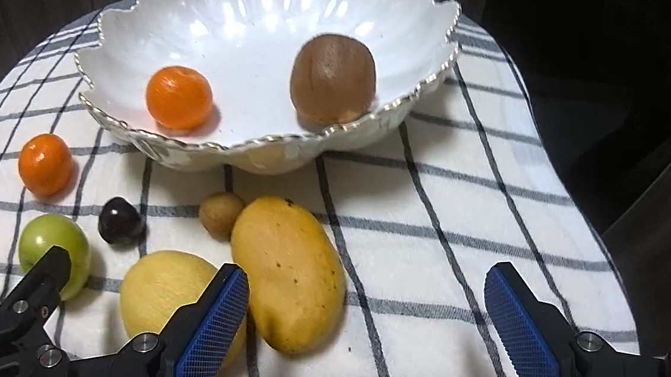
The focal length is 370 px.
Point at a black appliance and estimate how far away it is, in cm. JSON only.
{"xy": [616, 10], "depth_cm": 38.0}
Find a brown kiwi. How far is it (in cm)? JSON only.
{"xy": [333, 84], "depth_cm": 21.2}
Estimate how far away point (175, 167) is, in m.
0.185
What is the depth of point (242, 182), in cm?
22.4
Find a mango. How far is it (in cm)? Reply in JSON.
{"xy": [290, 271], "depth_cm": 15.4}
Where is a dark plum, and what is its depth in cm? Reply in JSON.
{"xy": [121, 220], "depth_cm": 17.4}
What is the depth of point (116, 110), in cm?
19.7
